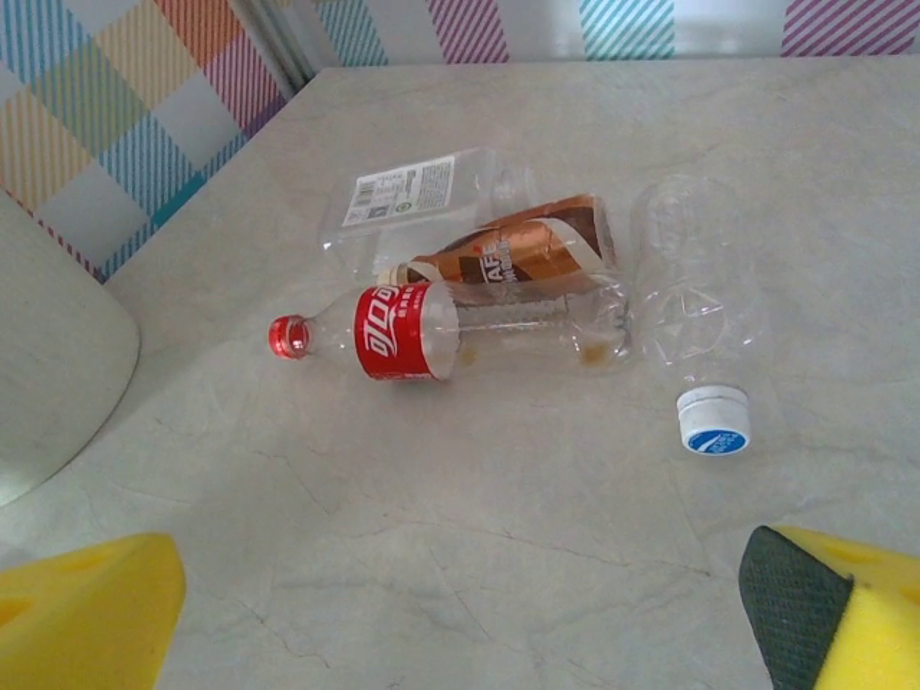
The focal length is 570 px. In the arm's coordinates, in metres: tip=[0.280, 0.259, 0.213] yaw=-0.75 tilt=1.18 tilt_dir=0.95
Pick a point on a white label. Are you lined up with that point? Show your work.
White label: at (419, 194)
Where the gripper would land, going straight down: below the image
Gap right in the image ≈ -0.072 m
Gap up in the image ≈ 0.327 m
Image right, in the arm's axes = (cos(yaw), sin(yaw)) = (cos(-0.75), sin(-0.75)) = (0.732, -0.682)
Image up, in the arm's axes = (-sin(yaw), cos(yaw)) = (0.682, 0.732)
Move = gap right × image right + gap up × image up = -0.072 × (0.732, -0.682) + 0.327 × (0.682, 0.732) = (0.170, 0.288) m
New position = tip + move = (0.280, 0.259) + (0.170, 0.288) = (0.450, 0.547) m
Length of the move = √(0.170² + 0.288²) = 0.334 m
Lined up (within 0.02 m)? 0.334 ≥ 0.02, so no
